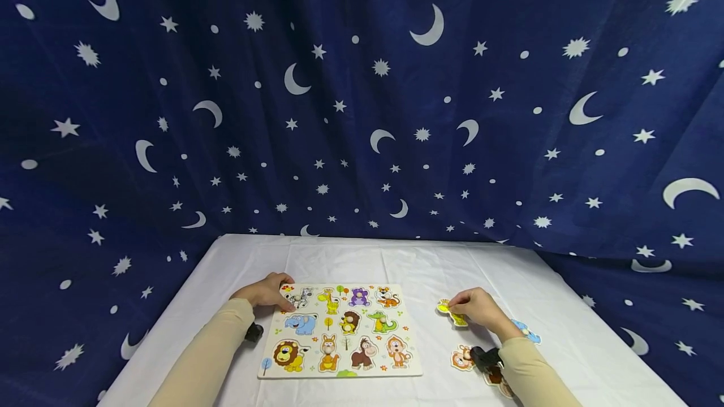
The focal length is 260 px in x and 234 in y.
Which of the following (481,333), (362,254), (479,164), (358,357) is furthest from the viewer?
(362,254)

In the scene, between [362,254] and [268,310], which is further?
[362,254]

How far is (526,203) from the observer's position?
651 mm

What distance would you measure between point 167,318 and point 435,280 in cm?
62.1

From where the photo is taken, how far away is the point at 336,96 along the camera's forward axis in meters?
0.54

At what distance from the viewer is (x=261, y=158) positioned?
2.155 ft

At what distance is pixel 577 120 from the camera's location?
509mm

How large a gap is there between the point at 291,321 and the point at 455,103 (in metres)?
0.62

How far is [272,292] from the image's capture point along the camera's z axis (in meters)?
0.55

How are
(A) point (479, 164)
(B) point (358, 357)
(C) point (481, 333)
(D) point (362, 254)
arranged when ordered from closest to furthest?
(B) point (358, 357) < (C) point (481, 333) < (A) point (479, 164) < (D) point (362, 254)

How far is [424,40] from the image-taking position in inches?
19.16

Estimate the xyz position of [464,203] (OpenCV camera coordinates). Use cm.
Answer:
(30.2, -0.1, 72.2)

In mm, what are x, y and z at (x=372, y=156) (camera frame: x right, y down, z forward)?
(41, -132, 649)

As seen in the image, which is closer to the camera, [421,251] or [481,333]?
[481,333]

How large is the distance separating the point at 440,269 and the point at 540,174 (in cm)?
36.1

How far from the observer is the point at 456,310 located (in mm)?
564

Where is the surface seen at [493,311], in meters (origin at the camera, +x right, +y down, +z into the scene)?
(0.262, 0.228, 0.495)

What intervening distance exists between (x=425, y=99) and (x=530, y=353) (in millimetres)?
541

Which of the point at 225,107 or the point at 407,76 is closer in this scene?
the point at 407,76

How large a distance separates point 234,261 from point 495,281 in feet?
2.32

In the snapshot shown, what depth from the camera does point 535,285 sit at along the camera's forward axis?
2.260 feet

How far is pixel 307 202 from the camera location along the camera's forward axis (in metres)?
0.74

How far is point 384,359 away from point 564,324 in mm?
425
